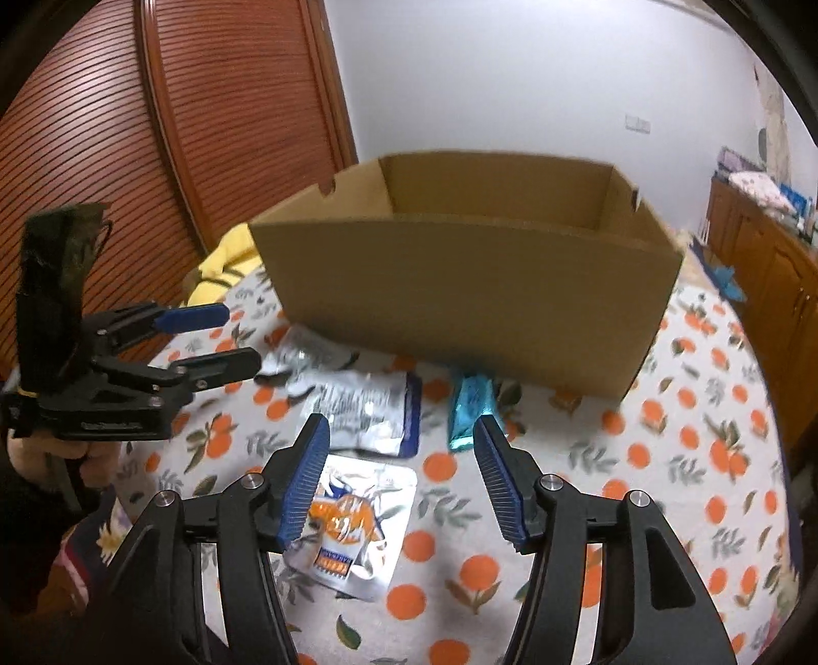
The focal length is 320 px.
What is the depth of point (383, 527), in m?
0.160
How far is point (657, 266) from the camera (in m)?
0.117
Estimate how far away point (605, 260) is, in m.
0.131
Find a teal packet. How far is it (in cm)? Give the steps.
Location: (471, 409)
Edge pixels: (450, 417), (496, 403)
Apparent span = √((496 − 450)² + (417 − 403)²) = 48 px
Physical span ≈ 3.2 cm
Depth = focal length × physical span / apparent span = 320 × 3.2 / 48 = 21.3 cm
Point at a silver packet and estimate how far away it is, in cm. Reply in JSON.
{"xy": [368, 409], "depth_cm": 20.6}
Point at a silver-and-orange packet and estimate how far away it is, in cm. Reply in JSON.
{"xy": [353, 517], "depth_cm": 15.3}
